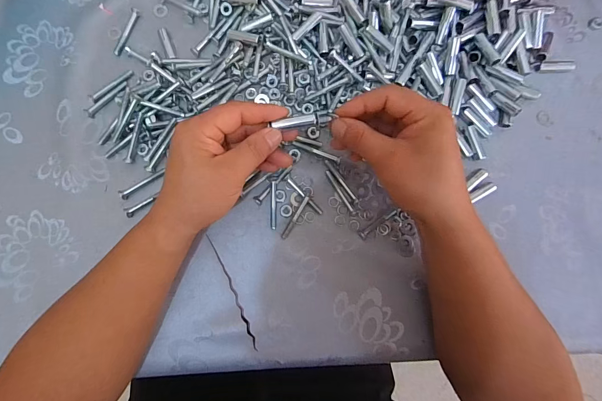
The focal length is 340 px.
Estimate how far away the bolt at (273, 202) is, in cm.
35.6
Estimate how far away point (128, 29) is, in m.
0.377
